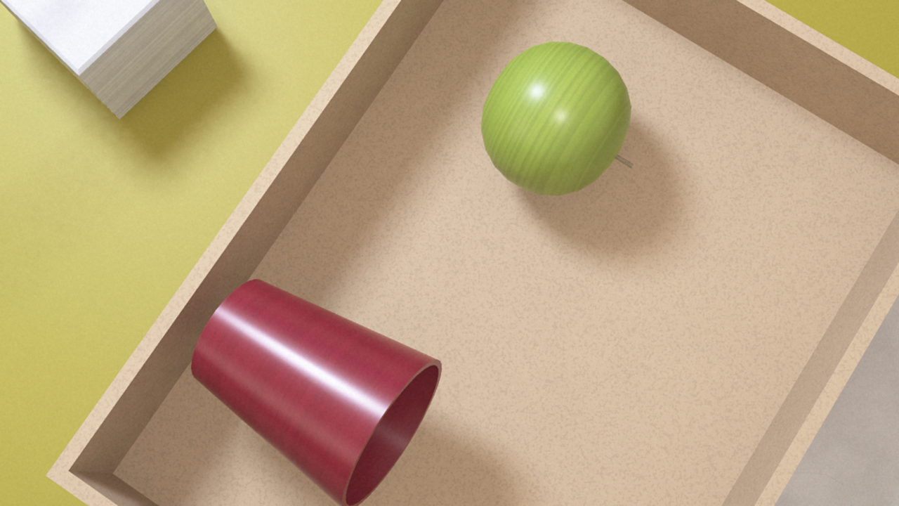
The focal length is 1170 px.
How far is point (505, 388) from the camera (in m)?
0.64
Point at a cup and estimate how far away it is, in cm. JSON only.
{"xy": [316, 386], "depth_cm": 54.0}
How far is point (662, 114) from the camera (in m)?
0.67
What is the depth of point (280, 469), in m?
0.63
